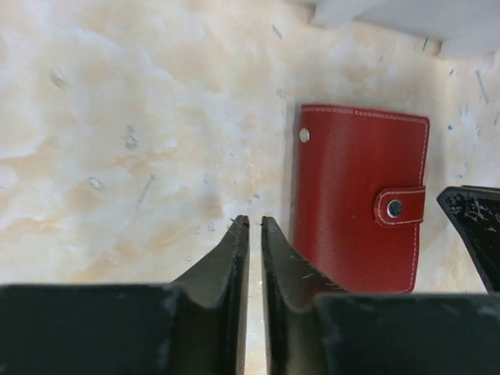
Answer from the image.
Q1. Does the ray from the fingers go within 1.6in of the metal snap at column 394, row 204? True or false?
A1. False

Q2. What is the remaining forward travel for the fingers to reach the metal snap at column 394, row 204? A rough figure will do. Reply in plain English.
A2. The axial distance from the jaws to the metal snap at column 394, row 204 is 3cm.

